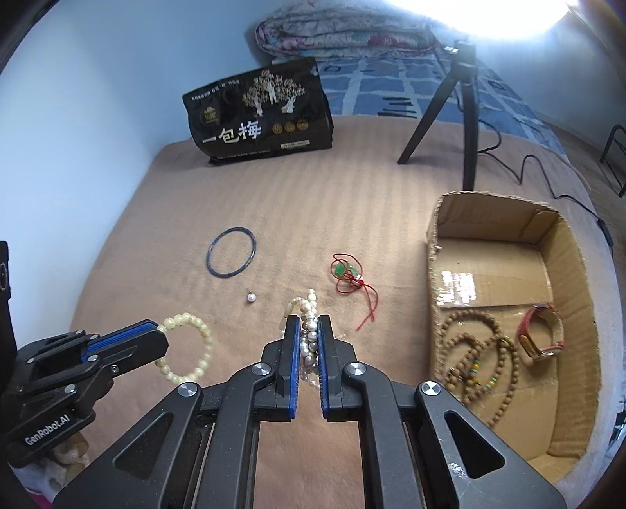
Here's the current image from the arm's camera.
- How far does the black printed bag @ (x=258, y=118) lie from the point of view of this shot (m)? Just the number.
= 0.325
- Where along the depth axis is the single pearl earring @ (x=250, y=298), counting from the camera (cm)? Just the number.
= 24.8
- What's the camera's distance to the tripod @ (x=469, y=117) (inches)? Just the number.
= 7.2
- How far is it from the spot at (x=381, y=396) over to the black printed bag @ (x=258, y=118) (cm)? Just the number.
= 38.6
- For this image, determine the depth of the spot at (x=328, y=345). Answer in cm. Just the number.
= 9.4
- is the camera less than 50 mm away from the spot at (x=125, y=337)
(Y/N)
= N
